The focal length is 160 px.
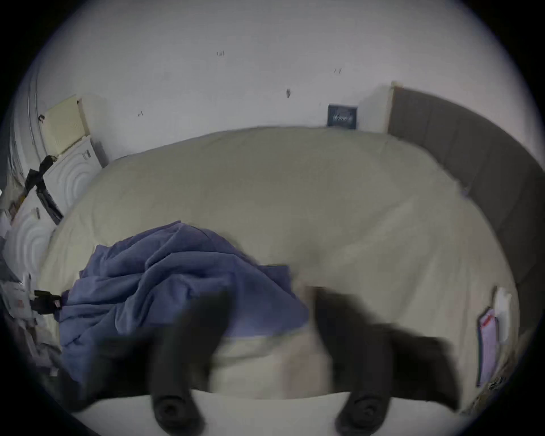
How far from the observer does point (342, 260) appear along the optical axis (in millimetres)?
199

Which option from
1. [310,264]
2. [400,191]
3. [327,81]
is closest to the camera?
[310,264]

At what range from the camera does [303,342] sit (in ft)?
0.418

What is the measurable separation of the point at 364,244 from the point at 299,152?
1.118ft

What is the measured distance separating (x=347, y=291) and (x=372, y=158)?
40.8cm

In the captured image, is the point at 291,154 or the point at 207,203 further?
the point at 291,154

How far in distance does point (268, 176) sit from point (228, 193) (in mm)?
100

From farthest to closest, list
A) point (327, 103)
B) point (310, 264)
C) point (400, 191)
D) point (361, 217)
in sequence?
point (327, 103) → point (400, 191) → point (361, 217) → point (310, 264)

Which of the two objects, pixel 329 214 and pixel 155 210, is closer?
pixel 329 214

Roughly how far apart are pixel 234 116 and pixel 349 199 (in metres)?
0.804

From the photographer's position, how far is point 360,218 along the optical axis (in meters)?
0.244

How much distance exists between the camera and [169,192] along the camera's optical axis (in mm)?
353

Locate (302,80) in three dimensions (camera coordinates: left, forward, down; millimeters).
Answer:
(-154, 625, -710)

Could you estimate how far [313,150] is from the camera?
18.08 inches

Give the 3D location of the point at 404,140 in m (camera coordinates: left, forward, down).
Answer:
(-0.614, 0.526, -0.360)

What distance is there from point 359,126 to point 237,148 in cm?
74.8

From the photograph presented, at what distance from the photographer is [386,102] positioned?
615mm

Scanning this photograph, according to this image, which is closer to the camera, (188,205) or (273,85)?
(188,205)

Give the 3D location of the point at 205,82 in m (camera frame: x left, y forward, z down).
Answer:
(0.359, 0.616, -0.730)

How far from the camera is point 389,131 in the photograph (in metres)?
0.638

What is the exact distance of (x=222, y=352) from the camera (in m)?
0.124

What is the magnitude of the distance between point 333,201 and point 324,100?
0.753 meters

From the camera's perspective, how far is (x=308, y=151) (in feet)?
1.484
